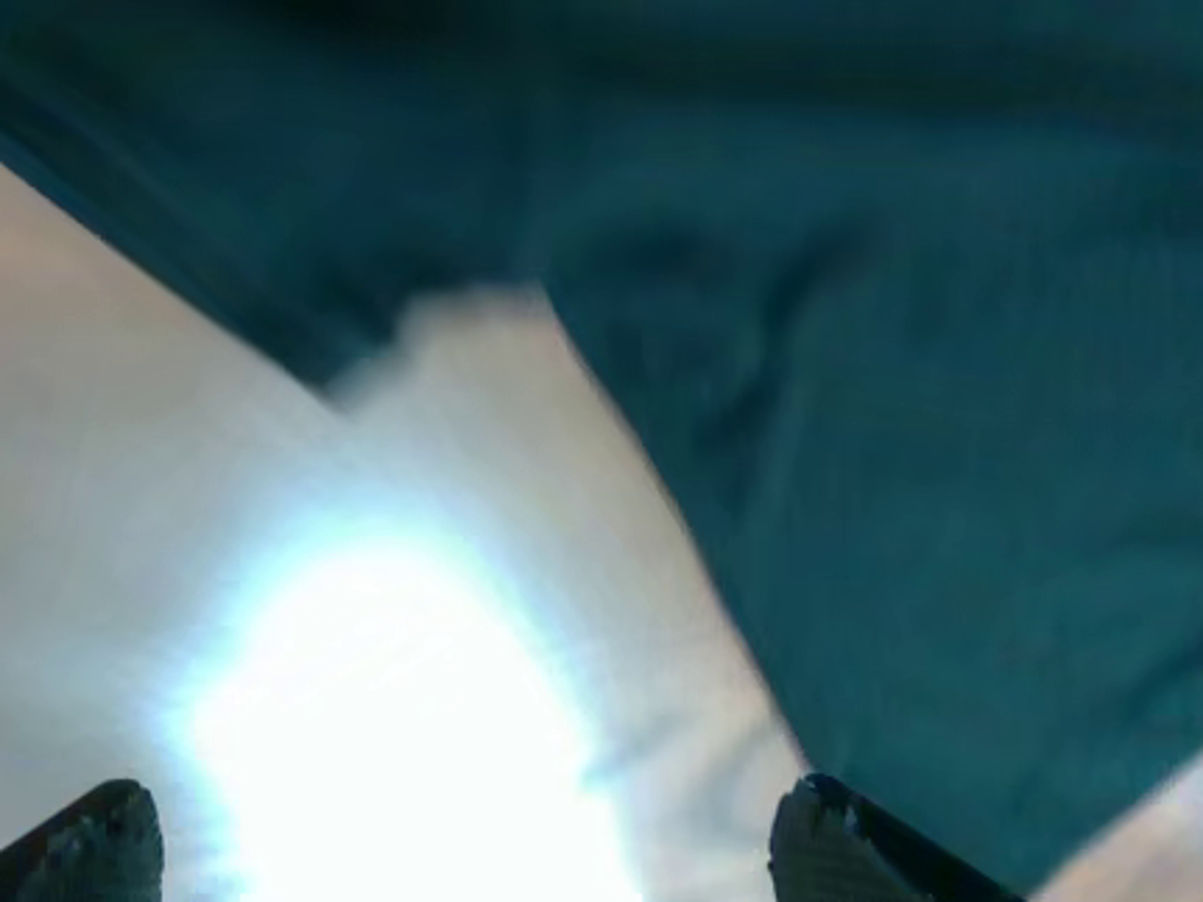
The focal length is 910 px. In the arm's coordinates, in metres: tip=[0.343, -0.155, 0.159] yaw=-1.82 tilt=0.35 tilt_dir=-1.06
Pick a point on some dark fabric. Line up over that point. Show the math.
Dark fabric: pixel (930, 241)
Spot straight below the gripper: (312, 498)
Gap right in the image ≈ 0.188 m
Gap up in the image ≈ 0.074 m
Image right, in the arm's axes = (cos(yaw), sin(yaw)) = (cos(-1.82), sin(-1.82)) = (-0.247, -0.969)
Image up, in the arm's axes = (-sin(yaw), cos(yaw)) = (0.969, -0.247)
Move = gap right · image right + gap up · image up = 0.188 · (-0.247, -0.969) + 0.074 · (0.969, -0.247) = (0.025, -0.200) m
New position = tip + move = (0.343, -0.155) + (0.025, -0.200) = (0.368, -0.355) m
Length of the move = √(0.025² + (-0.200)²) = 0.202 m
Lined up before moving (within 0.02 m)? 0.202 ≥ 0.02, so no
